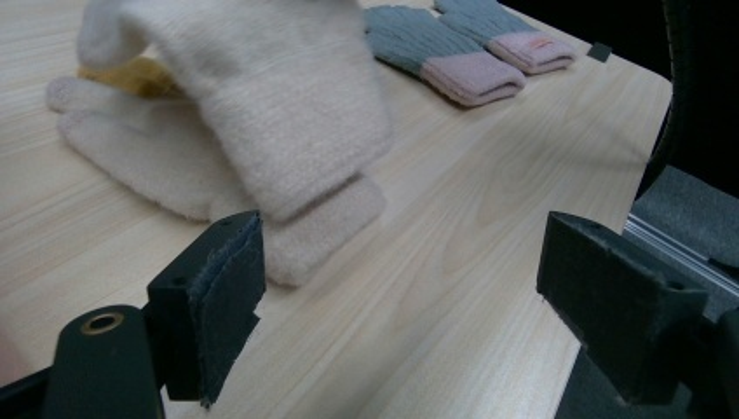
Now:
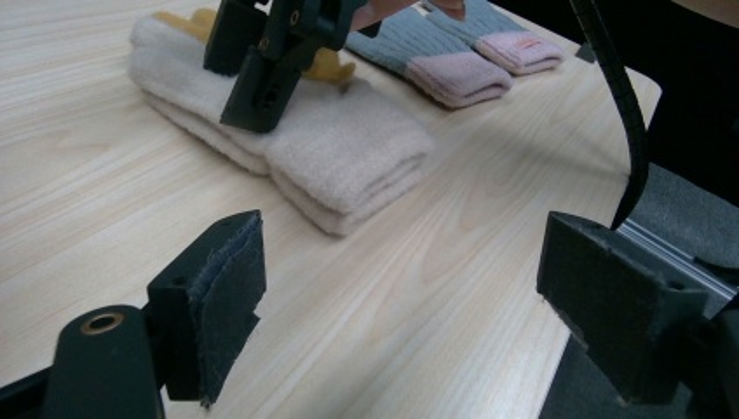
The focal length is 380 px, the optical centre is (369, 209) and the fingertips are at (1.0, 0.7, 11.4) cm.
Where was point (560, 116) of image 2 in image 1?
[573, 114]
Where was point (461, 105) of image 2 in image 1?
[475, 104]
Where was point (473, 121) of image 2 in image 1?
[488, 119]
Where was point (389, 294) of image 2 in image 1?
[412, 284]
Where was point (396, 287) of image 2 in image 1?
[419, 277]
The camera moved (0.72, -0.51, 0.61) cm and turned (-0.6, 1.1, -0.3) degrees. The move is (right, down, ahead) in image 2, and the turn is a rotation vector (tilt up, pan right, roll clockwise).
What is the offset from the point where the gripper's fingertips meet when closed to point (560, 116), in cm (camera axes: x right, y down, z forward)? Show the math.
Same point in image 1: (573, 114)
Lens distortion: small
Without the rotation = (573, 114) rotated by (0.6, -1.1, 0.3) degrees = (565, 112)
Shift in x = 565 - 560 = 5 px, too small to triangulate
Depth ≈ 31.0 cm
Right of the camera ≈ 15.7 cm
Down from the camera ≈ -7.7 cm
Offset = (right, down, depth) - fingertips = (15.7, -7.7, 31.0) - (1.0, 0.7, 11.4) = (14.7, -8.4, 19.6) cm
Is that point where the fingertips would close? no
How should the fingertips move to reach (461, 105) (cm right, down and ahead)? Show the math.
Same point in image 1: (475, 104)
Lens distortion: small
Without the rotation = (475, 104) rotated by (0.6, -1.1, 0.3) degrees = (468, 101)
Shift in x = 468 - 461 = 7 px, too small to triangulate
Depth ≈ 27.5 cm
Right of the camera = (x - centre x) · depth / focal length = (461 - 369) · 27.5 / 380 = 6.7 cm
Down from the camera = (y - centre y) · depth / focal length = (105 - 209) · 27.5 / 380 = -7.5 cm
Offset = (right, down, depth) - fingertips = (6.7, -7.5, 27.5) - (1.0, 0.7, 11.4) = (5.7, -8.2, 16.1) cm
Is that point where the fingertips would close? no
